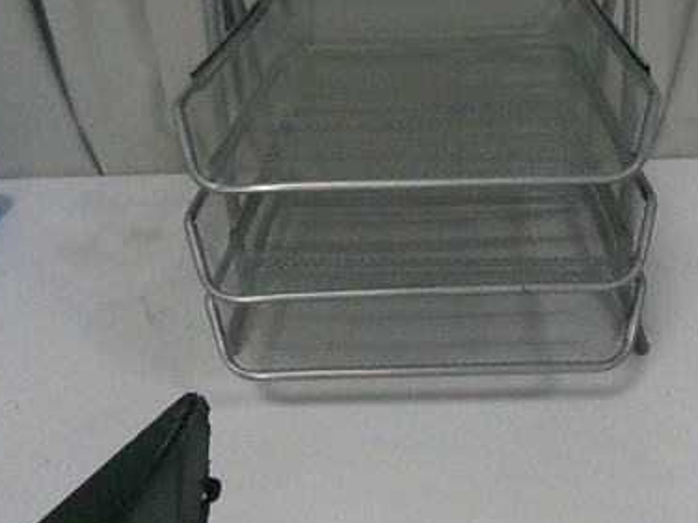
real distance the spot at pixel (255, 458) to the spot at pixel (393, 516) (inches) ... 3.7
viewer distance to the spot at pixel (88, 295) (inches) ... 23.9
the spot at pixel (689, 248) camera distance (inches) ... 23.4
